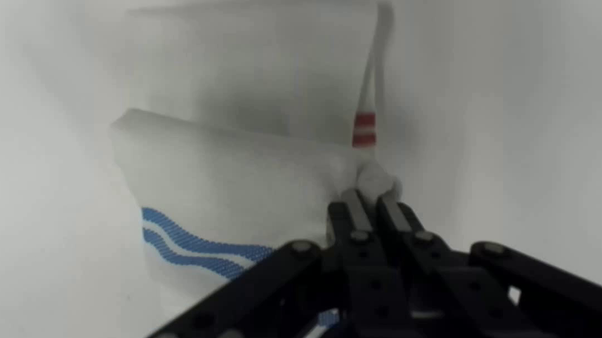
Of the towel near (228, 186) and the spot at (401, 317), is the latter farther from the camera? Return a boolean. false
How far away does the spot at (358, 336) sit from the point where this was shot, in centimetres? approximately 8.4 cm
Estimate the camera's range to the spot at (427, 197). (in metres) approximately 0.323 m
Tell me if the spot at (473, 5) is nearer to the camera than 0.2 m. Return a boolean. false
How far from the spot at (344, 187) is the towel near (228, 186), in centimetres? approximately 5.4 cm
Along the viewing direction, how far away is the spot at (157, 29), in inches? approximately 9.2 in
